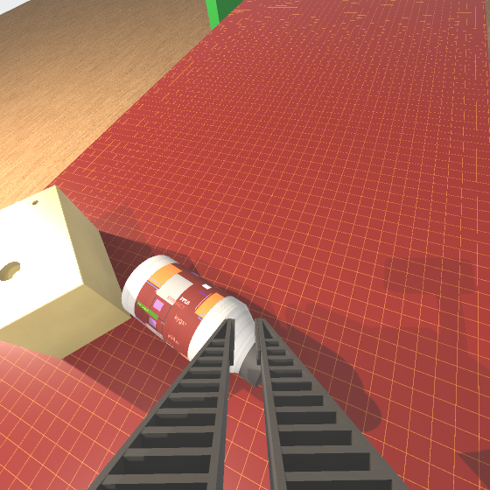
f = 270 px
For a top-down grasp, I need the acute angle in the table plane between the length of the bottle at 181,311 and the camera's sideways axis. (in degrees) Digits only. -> 35
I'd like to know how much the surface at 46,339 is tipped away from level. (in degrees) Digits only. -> 90
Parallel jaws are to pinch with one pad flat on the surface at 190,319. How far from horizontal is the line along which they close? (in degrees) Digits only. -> 75
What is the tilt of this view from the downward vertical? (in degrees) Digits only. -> 34
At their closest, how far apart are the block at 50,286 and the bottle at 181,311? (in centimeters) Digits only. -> 1.0
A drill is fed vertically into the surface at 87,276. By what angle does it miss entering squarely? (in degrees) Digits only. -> 90
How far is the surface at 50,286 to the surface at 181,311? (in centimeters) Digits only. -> 9.2
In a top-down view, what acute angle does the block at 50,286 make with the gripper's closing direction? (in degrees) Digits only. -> 59
